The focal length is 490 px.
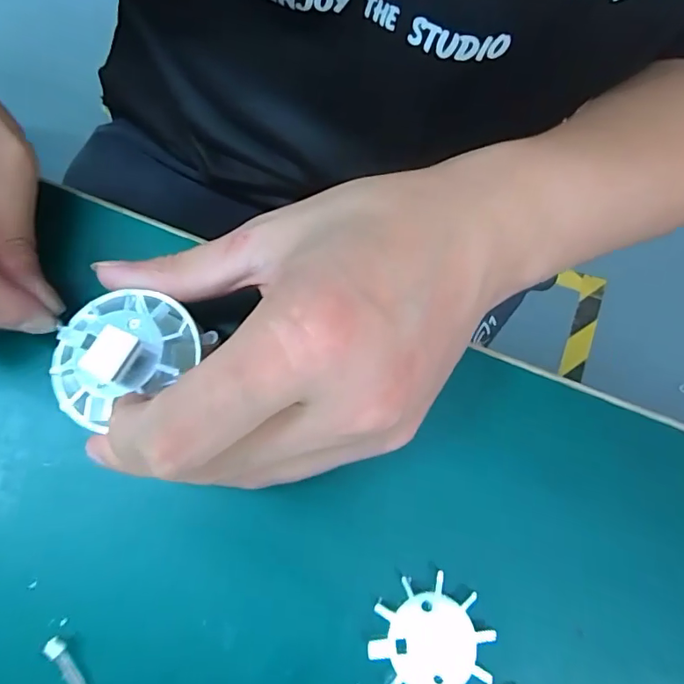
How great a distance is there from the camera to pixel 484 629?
173 millimetres

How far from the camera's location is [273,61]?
0.891 ft

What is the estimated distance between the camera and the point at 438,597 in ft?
0.577

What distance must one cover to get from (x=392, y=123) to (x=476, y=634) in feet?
0.746

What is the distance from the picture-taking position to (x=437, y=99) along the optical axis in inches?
9.27

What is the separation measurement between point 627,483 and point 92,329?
0.208m

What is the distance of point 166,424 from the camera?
115 mm

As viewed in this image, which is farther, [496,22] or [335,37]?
[335,37]

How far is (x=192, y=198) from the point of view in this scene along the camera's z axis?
383mm

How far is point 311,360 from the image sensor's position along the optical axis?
0.121 metres

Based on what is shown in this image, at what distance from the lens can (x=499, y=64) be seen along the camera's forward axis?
0.720 feet

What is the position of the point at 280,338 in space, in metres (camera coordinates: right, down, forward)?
(-0.016, -0.001, 0.120)

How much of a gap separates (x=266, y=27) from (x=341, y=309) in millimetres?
211

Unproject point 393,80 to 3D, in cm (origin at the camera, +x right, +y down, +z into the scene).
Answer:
(2.5, -13.2, 24.2)

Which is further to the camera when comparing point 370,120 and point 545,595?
point 370,120

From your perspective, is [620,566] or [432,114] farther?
[432,114]

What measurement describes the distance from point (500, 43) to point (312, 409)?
18.5 centimetres

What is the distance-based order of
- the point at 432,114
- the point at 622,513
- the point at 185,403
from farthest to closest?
the point at 432,114
the point at 622,513
the point at 185,403

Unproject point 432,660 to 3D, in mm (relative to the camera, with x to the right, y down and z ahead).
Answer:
(29, 105, 171)

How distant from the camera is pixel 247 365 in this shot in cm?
12.0

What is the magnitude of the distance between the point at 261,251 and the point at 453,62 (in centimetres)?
14.0

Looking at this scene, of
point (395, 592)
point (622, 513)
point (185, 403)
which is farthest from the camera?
point (622, 513)
